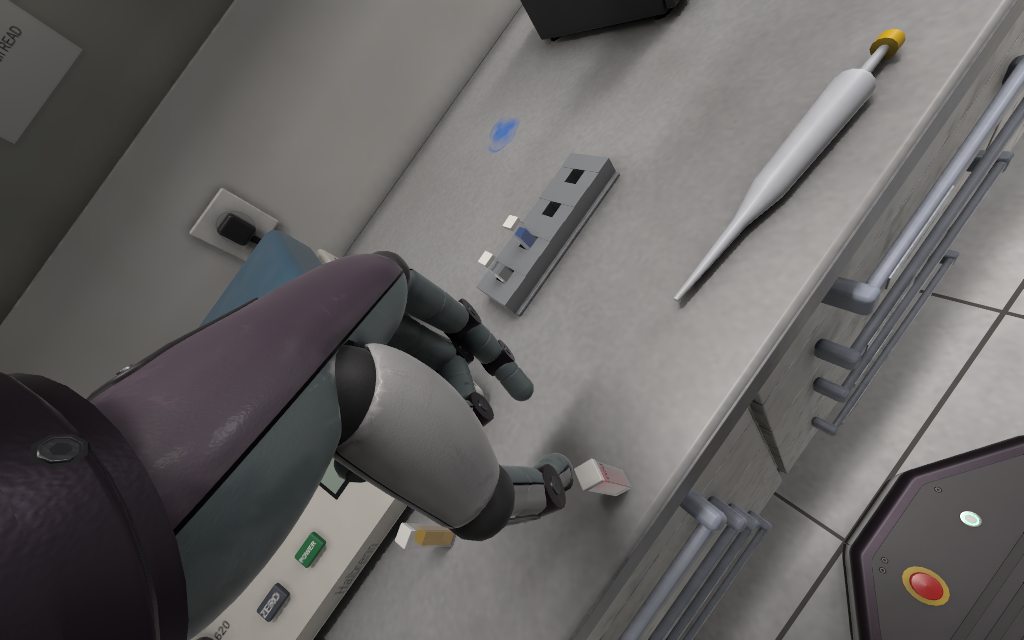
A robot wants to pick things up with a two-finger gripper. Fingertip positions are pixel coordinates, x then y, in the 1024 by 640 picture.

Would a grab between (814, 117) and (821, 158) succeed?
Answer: No

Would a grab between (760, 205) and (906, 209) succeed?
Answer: No

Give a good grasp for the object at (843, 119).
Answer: [[736, 191], [798, 207]]

